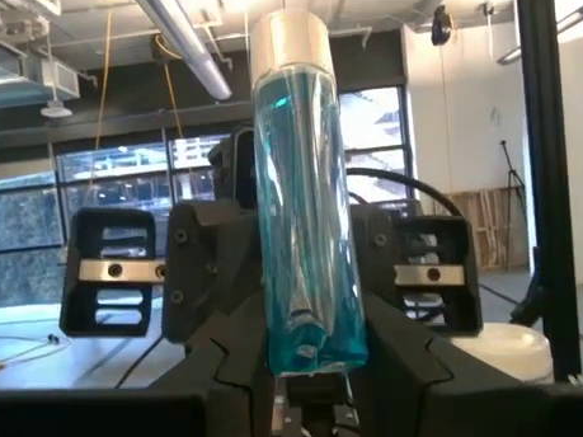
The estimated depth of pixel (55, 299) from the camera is 5.1 meters.
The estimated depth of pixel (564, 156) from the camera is 0.6 meters.
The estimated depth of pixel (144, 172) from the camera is 5.0 meters.
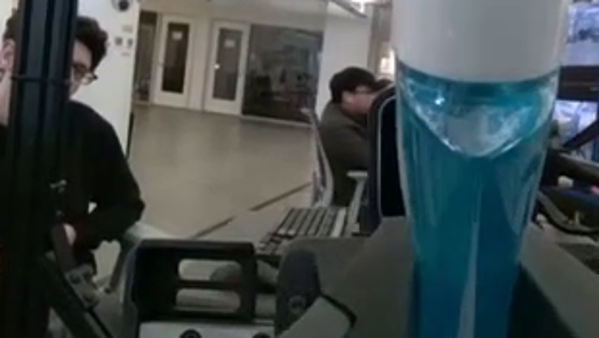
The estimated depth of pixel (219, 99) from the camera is 5.1 meters.
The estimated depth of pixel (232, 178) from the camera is 4.9 meters.
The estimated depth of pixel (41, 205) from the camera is 0.6 meters.
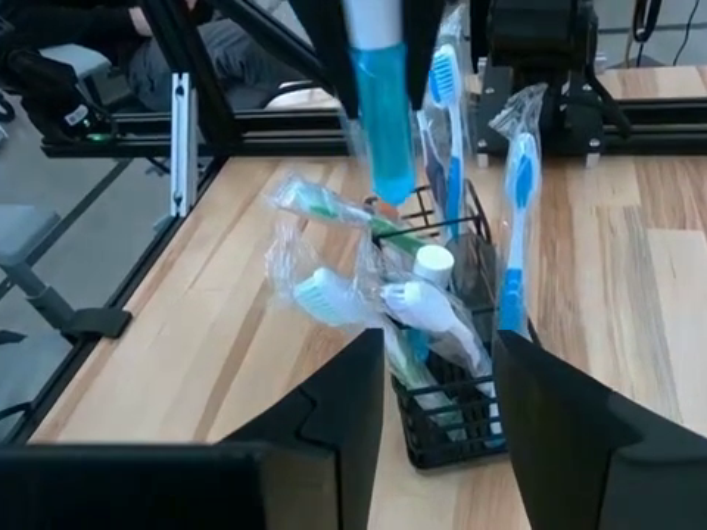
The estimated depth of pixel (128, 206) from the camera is 2.0 meters.
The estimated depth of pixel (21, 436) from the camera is 0.4 meters.
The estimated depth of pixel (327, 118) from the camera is 0.6 meters.
